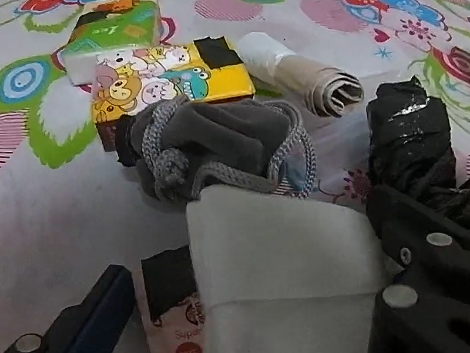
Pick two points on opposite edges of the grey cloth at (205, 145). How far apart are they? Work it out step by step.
Real span ~ 5.7 cm
Opposite edges: (139, 154), (306, 134)
Span in pixels = sqrt((306 - 139)**2 + (154 - 134)**2) = 168 px
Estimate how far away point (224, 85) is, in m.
0.158
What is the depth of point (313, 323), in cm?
8.1
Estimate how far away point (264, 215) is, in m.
0.095
